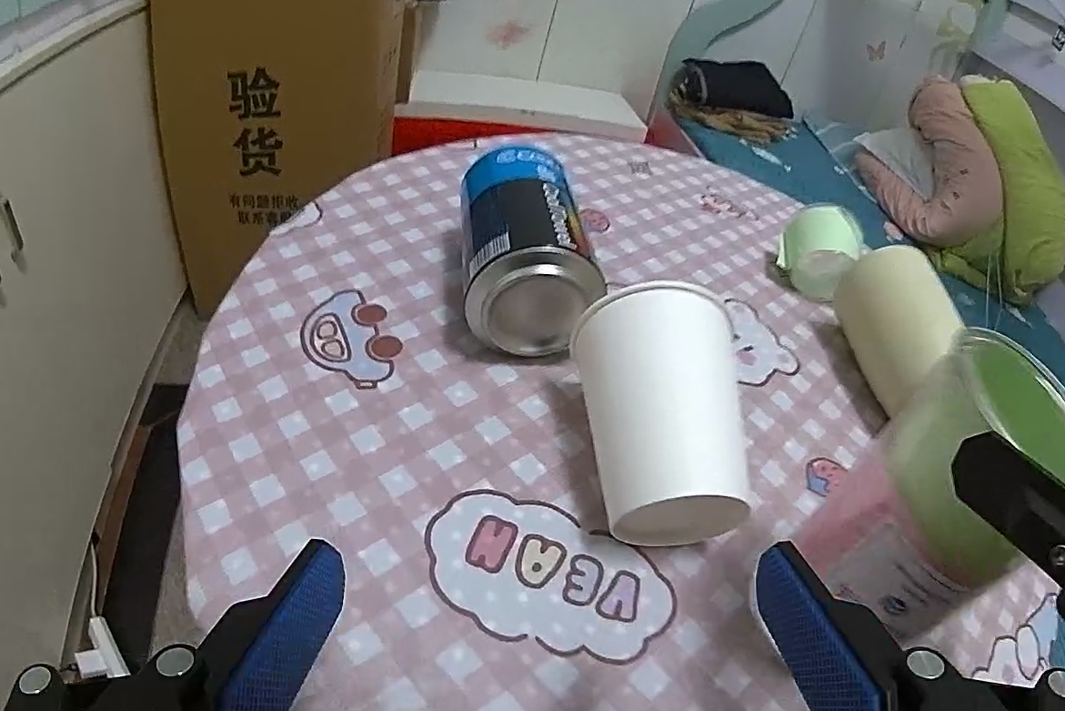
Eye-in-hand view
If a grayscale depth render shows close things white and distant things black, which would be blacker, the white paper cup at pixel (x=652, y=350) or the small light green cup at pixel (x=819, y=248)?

the small light green cup

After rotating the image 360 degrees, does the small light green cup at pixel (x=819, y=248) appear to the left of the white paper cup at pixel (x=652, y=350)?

no

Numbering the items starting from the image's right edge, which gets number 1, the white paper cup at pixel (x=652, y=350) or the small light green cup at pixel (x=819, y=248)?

the small light green cup

